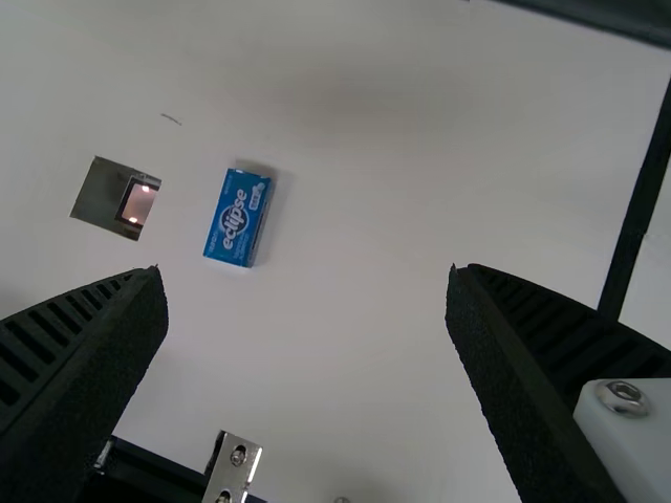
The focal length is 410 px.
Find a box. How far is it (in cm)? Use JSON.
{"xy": [238, 217], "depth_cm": 33.4}
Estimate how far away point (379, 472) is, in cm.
32.7
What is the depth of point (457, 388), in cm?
32.9
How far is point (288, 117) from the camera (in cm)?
36.2
